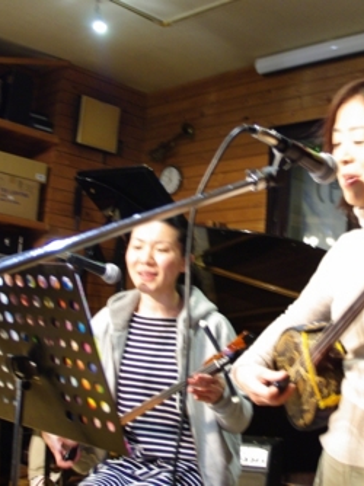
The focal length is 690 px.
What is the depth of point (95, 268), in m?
1.764
